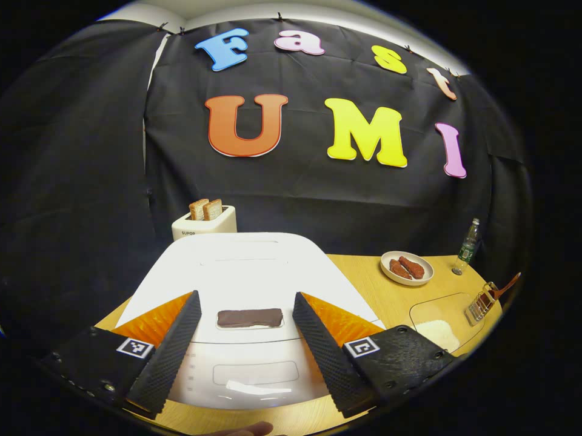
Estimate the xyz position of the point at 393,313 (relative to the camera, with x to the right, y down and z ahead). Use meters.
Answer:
(0.257, 0.250, 0.360)

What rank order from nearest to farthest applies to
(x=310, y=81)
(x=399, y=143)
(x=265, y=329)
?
(x=265, y=329)
(x=310, y=81)
(x=399, y=143)

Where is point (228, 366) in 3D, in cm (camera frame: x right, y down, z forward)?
(-3.2, 10.5, 8.2)

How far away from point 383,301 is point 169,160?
86.8 centimetres

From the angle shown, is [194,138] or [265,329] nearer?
[265,329]

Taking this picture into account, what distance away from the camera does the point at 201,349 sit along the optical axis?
3.46 inches

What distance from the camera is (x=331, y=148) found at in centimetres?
66.6

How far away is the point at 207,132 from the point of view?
0.608m

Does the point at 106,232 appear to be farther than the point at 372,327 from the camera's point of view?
Yes

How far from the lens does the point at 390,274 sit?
0.500m

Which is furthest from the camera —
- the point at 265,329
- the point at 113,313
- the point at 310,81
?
the point at 310,81

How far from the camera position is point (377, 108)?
0.619 metres

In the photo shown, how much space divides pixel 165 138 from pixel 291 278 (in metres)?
0.735

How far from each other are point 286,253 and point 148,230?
0.668m

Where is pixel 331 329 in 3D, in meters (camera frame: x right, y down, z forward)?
(0.026, 0.071, 0.092)

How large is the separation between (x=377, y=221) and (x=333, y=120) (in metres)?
0.470

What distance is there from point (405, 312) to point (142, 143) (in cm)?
105.2

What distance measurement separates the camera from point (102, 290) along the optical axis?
0.421 meters

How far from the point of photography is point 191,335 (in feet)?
0.301

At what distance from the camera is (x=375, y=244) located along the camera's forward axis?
75.7 cm

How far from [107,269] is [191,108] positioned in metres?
0.790

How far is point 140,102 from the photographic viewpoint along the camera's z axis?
455mm

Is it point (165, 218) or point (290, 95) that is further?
point (165, 218)
